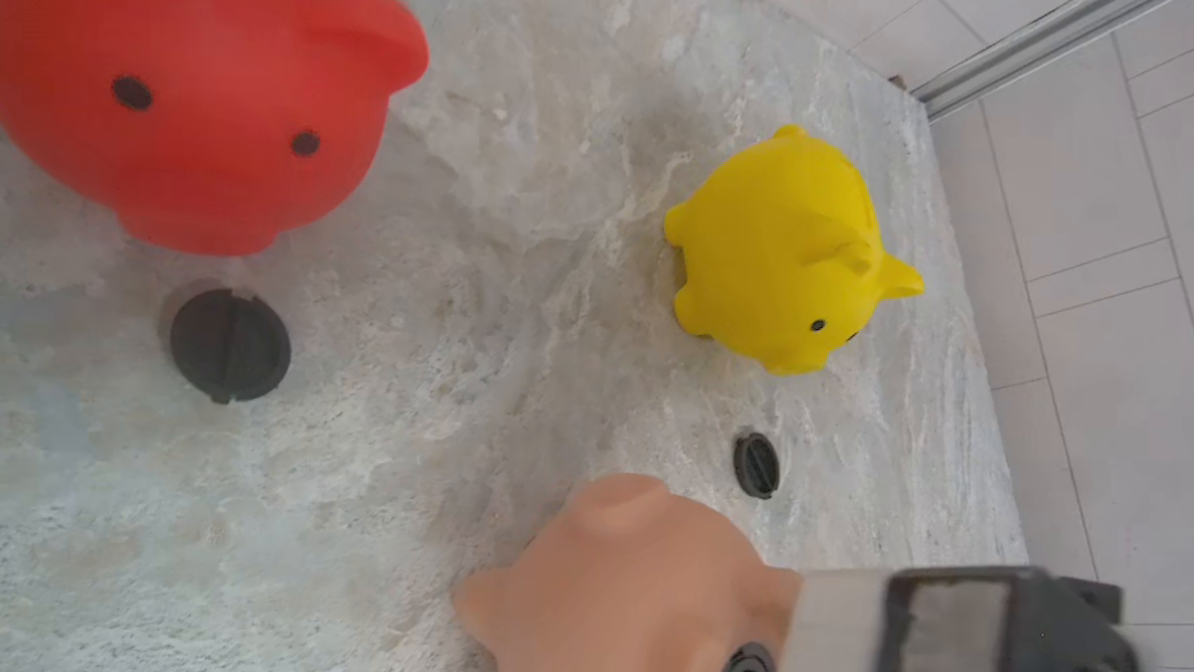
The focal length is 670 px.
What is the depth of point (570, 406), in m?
0.313
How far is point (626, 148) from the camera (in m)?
0.378
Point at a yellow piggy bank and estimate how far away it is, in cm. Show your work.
Position in the image: (778, 235)
Edges: (688, 330), (867, 193)
Size in pixels = √((867 - 688)² + (330 - 193)²) = 225 px
True size ≈ 11.2 cm
Depth = focal length · true size / size in pixels = 670 · 11.2 / 225 = 33.4 cm
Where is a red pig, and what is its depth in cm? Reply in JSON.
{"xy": [194, 42], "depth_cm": 15.2}
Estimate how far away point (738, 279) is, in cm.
34.3
